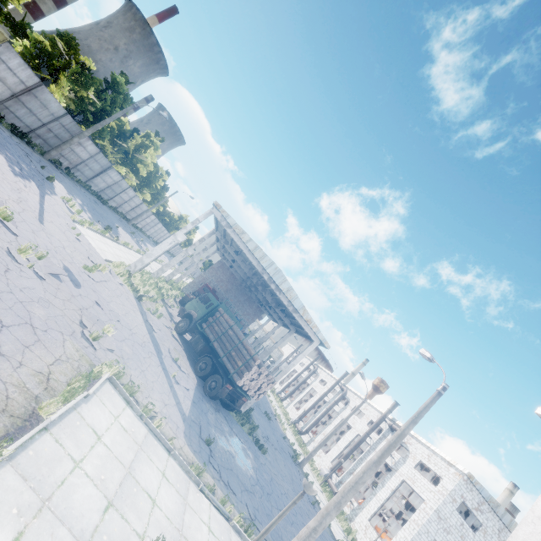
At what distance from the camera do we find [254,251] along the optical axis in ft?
67.6

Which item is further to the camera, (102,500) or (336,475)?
(336,475)

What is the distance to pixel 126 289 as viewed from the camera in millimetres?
16484

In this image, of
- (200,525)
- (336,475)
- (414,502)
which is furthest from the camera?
(414,502)

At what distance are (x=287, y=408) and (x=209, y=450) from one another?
1832 inches

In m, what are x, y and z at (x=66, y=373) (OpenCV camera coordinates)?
(-5.18, 2.61, 6.87)

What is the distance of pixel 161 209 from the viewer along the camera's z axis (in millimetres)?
58750

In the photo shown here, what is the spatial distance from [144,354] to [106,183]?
27727mm

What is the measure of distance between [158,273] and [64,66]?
18.3 meters

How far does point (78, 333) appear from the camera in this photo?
28.2ft

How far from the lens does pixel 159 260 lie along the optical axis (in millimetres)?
39688

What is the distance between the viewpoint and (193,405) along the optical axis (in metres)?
12.8

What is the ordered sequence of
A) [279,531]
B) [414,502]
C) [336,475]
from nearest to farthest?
1. [279,531]
2. [336,475]
3. [414,502]

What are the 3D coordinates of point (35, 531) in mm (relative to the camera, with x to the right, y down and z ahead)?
(-3460, 3847, 3990)

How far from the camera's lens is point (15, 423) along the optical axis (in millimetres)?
4836

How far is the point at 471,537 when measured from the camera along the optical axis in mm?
23453

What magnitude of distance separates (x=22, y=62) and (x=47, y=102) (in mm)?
3058

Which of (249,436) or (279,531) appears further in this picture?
(249,436)

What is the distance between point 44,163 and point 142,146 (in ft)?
40.3

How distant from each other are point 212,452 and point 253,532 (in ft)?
10.1

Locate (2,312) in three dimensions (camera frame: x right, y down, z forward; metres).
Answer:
(-6.36, 0.99, 6.43)

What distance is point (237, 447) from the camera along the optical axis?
14.2 m

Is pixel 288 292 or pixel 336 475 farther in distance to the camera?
pixel 336 475
